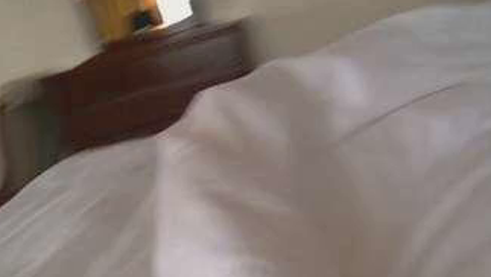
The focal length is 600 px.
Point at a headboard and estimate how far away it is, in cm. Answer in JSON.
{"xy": [136, 87], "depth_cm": 320.6}
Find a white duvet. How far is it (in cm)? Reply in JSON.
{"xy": [392, 194], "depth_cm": 54.5}
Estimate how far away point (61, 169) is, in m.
1.750
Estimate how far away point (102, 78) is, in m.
3.192
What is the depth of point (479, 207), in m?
0.490
